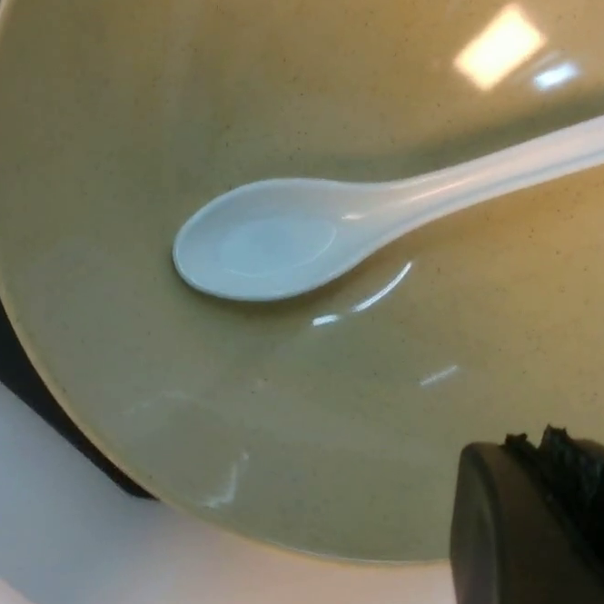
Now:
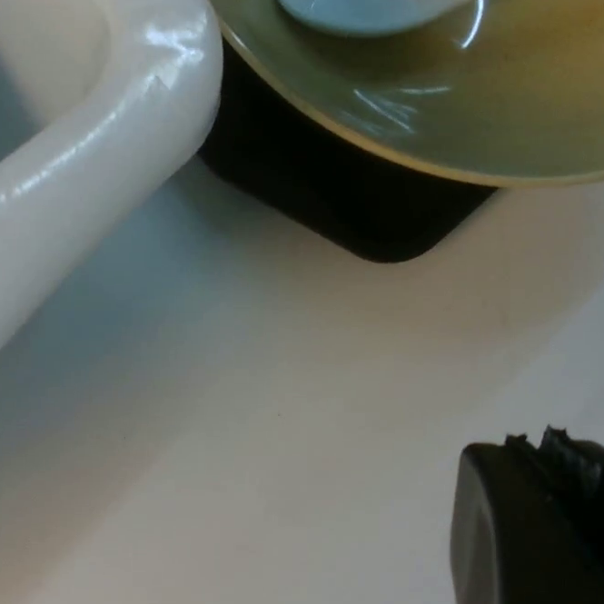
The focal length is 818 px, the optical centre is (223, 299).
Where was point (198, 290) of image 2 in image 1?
[135, 577]
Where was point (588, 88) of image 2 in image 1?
[531, 334]
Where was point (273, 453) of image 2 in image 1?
out of view
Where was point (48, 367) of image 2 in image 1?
out of view
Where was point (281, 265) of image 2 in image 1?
[220, 532]
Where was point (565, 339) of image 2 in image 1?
hidden
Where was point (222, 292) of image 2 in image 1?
[161, 575]
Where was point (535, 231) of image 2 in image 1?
hidden
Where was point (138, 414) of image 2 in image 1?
out of view
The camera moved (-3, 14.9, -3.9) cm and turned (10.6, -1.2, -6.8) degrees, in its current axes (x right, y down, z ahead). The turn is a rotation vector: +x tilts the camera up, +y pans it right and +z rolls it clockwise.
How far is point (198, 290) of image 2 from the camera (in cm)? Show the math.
In image 1: (135, 577)
Lens distortion: small
Without the rotation = (135, 577) rotated by (-10.6, 1.2, 6.8) degrees = (101, 745)
Shift in y = 745 - 290 = 455 px
Pixels from centre = 745 - 299 = 446 px
Depth = (focal length * move down - pixels from centre * move ahead) / shift = (818 * 14.9 - 446 * (-3.9)) / 455 = (12188.2 - (-1739.4)) / 455 = 13927.6 / 455 = 30.6 cm
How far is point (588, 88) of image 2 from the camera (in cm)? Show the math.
In image 1: (531, 334)
Lens distortion: small
Without the rotation = (531, 334) rotated by (-10.6, 1.2, 6.8) degrees = (545, 528)
Shift in y = 528 - 88 = 440 px
Pixels from centre = 528 - 299 = 229 px
Depth = (focal length * move down - pixels from centre * move ahead) / shift = (818 * 14.9 - 229 * (-3.9)) / 440 = (12188.2 - (-893.1)) / 440 = 13081.3 / 440 = 29.7 cm
